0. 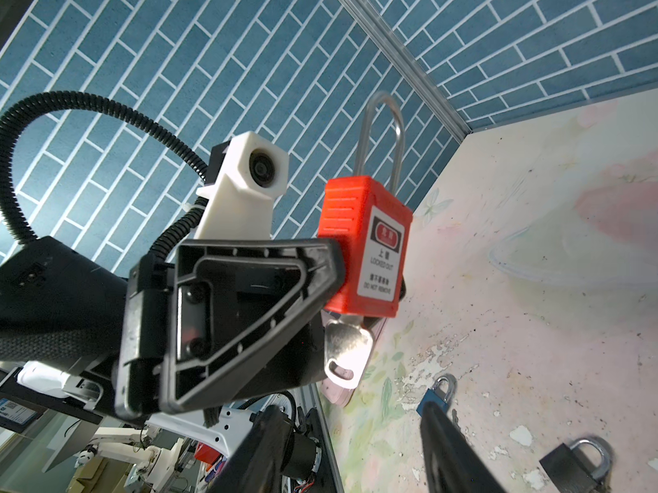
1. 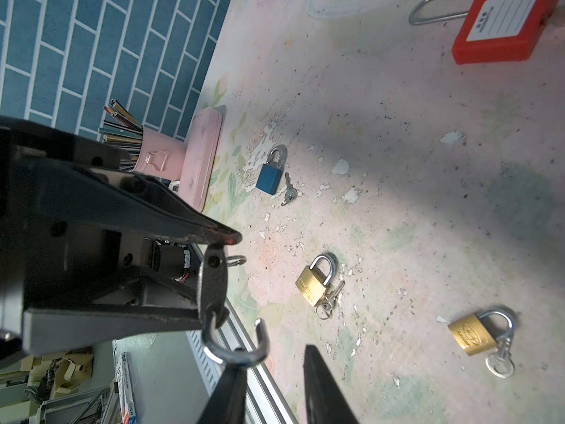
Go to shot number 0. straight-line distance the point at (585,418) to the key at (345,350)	27.7 centimeters
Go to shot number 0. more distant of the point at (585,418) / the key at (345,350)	the point at (585,418)
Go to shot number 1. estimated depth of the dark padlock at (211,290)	10.1 centimeters
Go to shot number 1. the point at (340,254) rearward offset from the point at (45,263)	16.1 centimeters
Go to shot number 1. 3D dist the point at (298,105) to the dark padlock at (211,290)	30.0 centimeters
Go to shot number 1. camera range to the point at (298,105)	34.2 centimeters
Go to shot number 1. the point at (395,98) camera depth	24.6 centimeters
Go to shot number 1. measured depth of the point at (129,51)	53.7 centimeters
